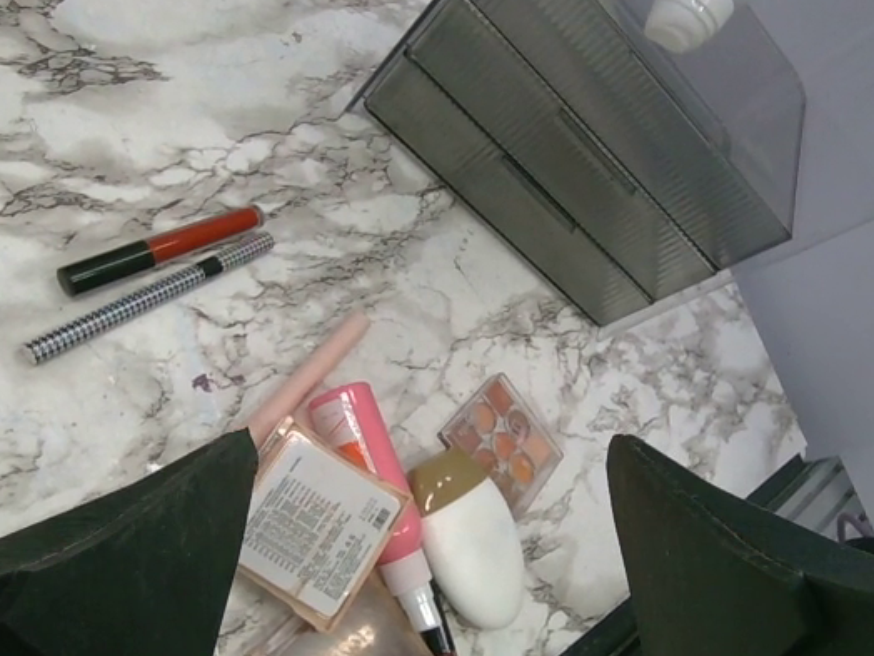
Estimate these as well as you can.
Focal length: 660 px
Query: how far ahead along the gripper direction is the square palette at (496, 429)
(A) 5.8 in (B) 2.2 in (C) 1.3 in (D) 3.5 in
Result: A
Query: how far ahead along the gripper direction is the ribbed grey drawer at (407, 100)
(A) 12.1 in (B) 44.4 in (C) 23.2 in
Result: A
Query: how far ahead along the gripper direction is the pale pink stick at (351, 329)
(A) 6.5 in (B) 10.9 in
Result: A
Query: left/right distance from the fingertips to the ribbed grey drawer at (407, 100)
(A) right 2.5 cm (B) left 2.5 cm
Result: B
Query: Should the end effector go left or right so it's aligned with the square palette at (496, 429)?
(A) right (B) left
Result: A
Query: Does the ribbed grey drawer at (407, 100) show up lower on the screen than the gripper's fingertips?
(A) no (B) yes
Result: A
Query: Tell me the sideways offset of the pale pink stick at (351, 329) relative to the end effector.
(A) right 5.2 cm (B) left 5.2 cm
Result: B
